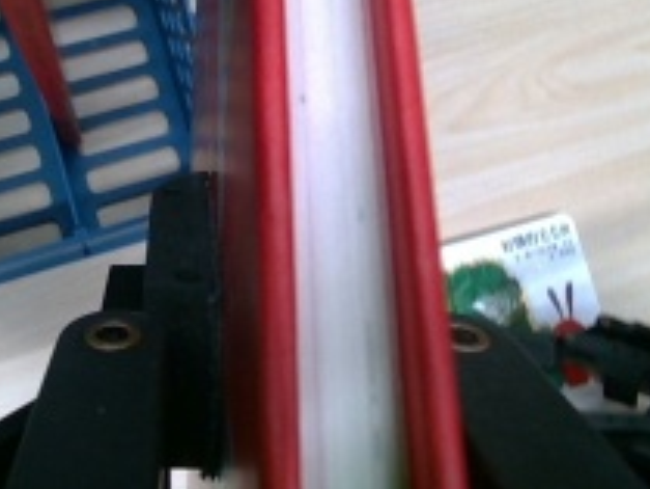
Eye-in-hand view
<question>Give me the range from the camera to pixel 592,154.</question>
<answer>50.4 cm</answer>
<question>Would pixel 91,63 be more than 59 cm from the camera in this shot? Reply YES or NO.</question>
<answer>NO</answer>
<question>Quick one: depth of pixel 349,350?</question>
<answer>5.9 cm</answer>
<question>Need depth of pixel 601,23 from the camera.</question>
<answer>51.3 cm</answer>
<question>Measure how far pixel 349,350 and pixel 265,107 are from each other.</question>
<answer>2.2 cm</answer>
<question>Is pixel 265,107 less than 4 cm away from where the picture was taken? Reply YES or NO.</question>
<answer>NO</answer>
